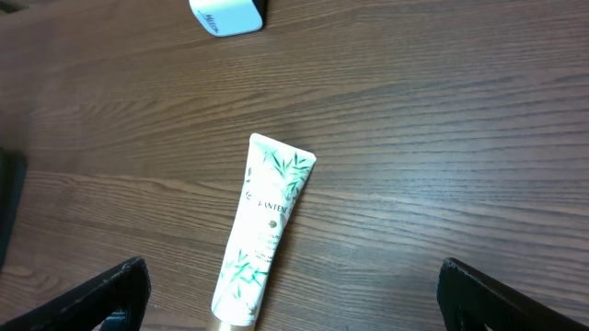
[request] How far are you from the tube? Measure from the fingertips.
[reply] Approximately 8.4 inches.
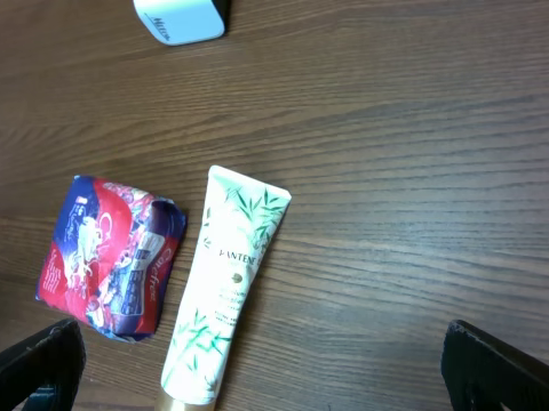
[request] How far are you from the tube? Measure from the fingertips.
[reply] Approximately 8.3 inches.
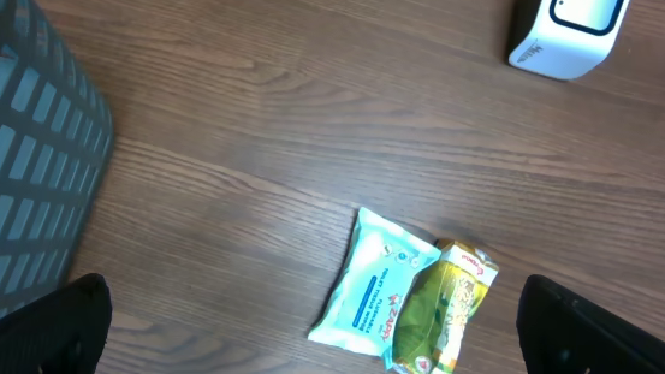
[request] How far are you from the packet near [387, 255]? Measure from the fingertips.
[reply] Approximately 11.6 inches.
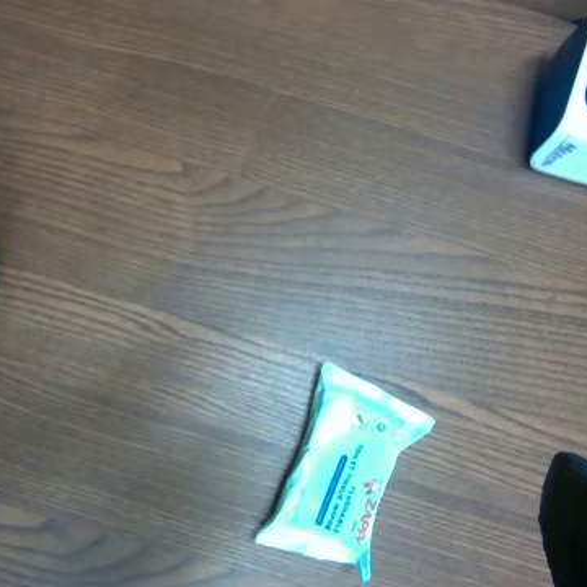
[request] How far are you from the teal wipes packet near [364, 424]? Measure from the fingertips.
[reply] Approximately 11.6 inches.
